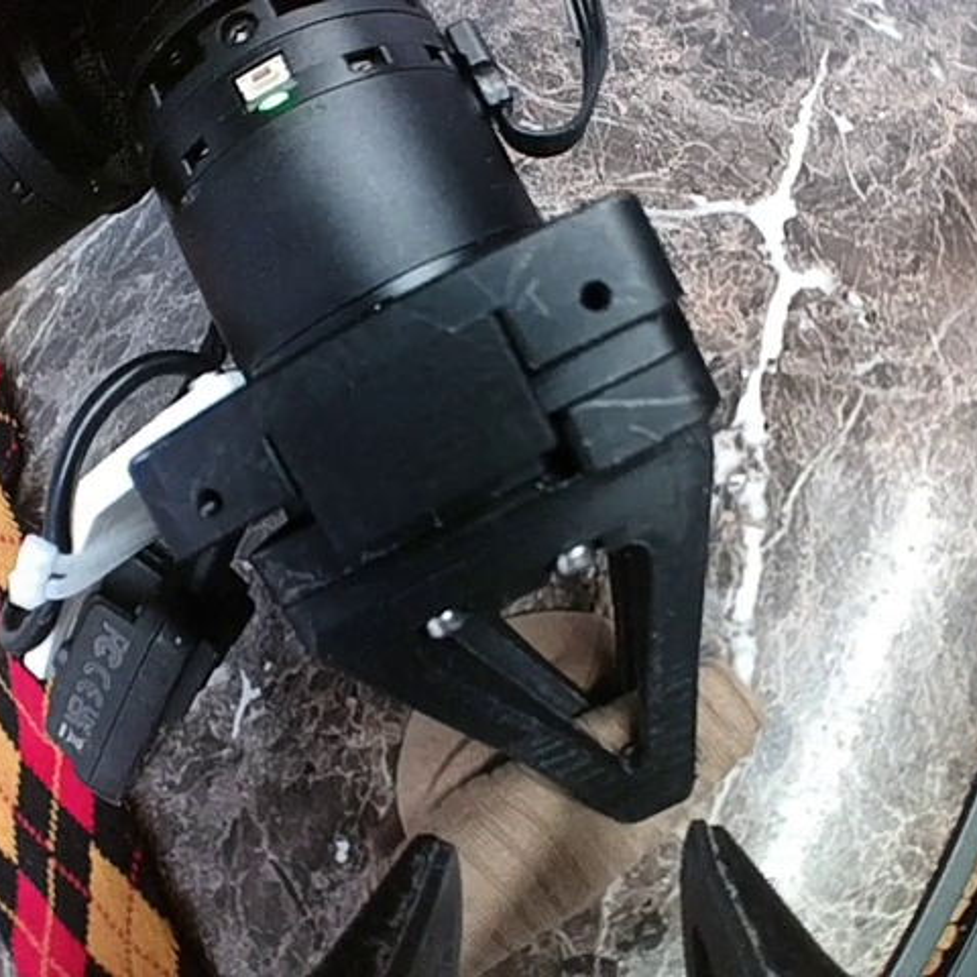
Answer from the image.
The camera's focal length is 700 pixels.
- range to the tan knit sock near (542,855) from gripper tips (millimetres): 34
